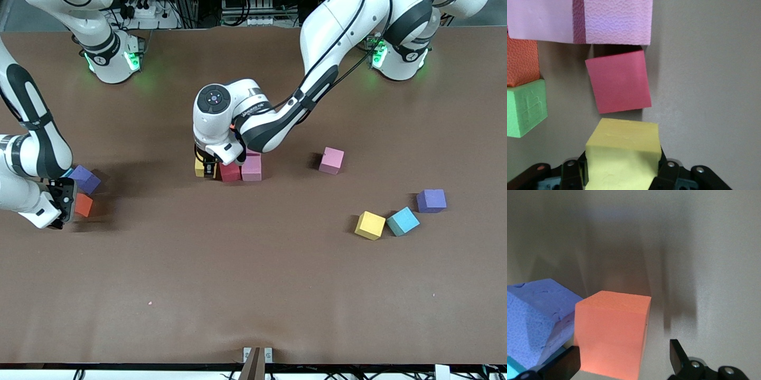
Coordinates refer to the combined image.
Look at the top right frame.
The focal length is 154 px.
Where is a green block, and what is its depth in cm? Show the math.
Pixel: (524, 107)
Edges: (527, 83), (527, 132)
Apparent size = 132 - 83 = 49 px
Actual size ~ 6.4 cm
Depth = focal length * actual size / apparent size = 154 * 6.4 / 49 = 20.1 cm
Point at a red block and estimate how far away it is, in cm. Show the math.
Pixel: (618, 80)
Edges: (614, 55), (623, 110)
Apparent size = sqrt((623 - 614)**2 + (110 - 55)**2) = 56 px
Actual size ~ 6.1 cm
Depth = focal length * actual size / apparent size = 154 * 6.1 / 56 = 16.8 cm
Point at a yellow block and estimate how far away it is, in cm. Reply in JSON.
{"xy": [624, 152], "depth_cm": 12.0}
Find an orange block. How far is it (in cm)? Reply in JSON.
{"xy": [522, 61], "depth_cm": 18.4}
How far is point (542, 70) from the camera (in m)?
0.217
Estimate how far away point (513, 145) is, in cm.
26.1
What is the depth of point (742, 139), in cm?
24.4
